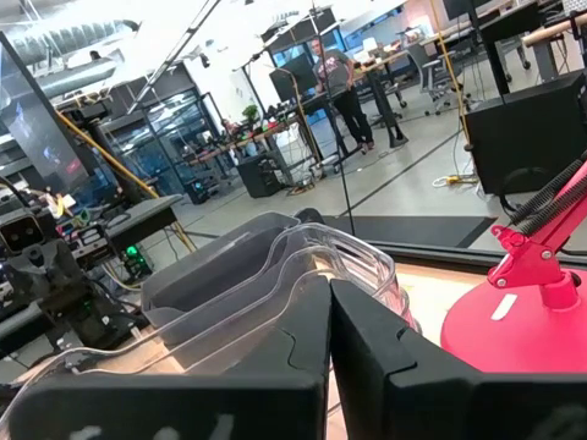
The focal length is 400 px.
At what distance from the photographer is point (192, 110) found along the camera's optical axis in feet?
17.960

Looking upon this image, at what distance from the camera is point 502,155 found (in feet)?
7.350

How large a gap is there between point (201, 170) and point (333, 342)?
226.94 inches

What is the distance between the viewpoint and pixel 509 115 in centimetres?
213.9

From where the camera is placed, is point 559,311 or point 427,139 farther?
point 427,139

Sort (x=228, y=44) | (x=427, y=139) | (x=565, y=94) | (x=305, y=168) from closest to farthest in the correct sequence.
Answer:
(x=565, y=94)
(x=427, y=139)
(x=305, y=168)
(x=228, y=44)

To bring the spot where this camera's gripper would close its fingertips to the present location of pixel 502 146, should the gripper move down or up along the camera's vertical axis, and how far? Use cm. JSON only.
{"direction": "up", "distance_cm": 43.6}

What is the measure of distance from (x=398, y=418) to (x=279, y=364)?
1.9 centimetres

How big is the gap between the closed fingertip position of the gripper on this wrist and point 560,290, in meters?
0.277

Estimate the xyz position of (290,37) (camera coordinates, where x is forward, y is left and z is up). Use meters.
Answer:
(5.478, 0.044, 2.528)

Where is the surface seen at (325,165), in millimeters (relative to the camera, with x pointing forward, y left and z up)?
(4872, -395, 666)

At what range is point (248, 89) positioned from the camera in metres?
5.642

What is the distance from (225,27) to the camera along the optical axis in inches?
213.01

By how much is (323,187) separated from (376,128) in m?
1.742

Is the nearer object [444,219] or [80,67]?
[444,219]

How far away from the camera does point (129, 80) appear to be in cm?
517.4

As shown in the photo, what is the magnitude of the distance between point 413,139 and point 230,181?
261.8 cm

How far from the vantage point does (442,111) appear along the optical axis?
16.634 ft

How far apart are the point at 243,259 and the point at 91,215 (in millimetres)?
1124

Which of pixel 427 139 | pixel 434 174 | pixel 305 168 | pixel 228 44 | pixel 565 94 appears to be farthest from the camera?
pixel 228 44

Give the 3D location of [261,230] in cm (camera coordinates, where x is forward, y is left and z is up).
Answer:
(54.8, 4.5, -1.4)

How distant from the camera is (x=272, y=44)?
212.61 inches

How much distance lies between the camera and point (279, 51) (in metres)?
5.435

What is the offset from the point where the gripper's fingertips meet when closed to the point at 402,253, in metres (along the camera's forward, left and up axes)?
(0.429, -0.138, -0.026)

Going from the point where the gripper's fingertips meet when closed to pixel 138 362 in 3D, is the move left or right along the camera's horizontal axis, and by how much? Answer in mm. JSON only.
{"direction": "left", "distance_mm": 249}

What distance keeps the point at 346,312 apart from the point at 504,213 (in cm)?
248.8

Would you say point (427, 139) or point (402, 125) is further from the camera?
point (402, 125)
